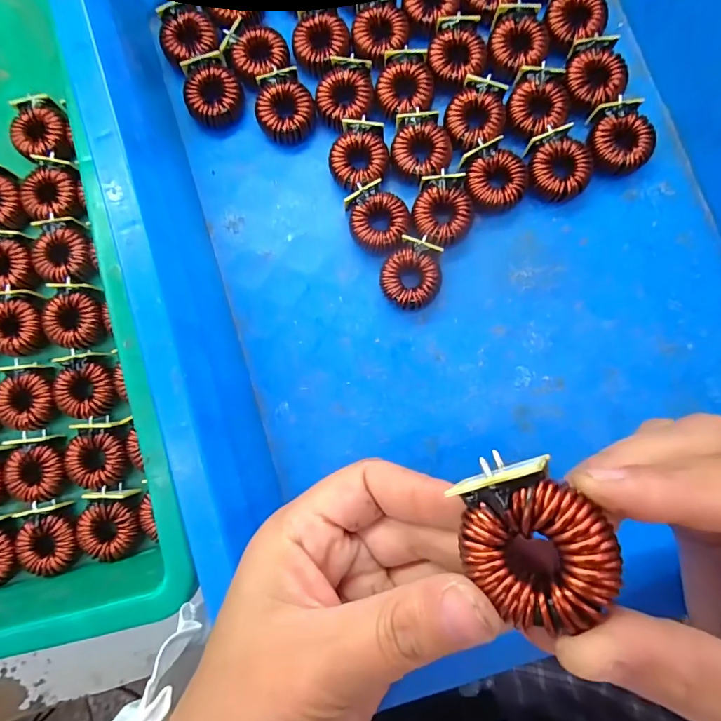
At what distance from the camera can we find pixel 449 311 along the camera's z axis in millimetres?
266

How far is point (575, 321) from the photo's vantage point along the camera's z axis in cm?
26.0

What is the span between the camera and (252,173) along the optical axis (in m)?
0.28

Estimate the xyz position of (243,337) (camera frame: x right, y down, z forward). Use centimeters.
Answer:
(-7.3, -1.4, 26.7)

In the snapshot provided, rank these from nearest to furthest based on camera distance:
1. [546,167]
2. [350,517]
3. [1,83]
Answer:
1. [350,517]
2. [546,167]
3. [1,83]

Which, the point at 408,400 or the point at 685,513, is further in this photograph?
the point at 408,400

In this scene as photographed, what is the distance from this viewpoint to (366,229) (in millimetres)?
255

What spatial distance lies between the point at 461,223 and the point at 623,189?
0.11m

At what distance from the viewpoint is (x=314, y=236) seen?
10.81 inches

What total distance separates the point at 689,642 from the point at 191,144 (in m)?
0.33

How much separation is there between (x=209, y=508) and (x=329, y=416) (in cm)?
10.2

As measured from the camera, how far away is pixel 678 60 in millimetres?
249

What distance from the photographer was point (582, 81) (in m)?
0.26

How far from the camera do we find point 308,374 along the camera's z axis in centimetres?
26.6

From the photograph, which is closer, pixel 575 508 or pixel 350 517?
pixel 575 508

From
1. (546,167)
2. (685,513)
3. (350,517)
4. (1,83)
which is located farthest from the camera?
(1,83)

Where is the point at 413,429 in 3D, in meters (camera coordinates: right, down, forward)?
(0.032, 0.042, 0.260)

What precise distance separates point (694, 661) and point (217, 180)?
31.1cm

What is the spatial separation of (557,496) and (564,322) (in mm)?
182

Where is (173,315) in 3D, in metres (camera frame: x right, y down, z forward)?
(-0.082, -0.020, 0.186)

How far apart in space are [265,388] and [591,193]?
0.24 m

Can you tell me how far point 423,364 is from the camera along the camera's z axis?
263 millimetres
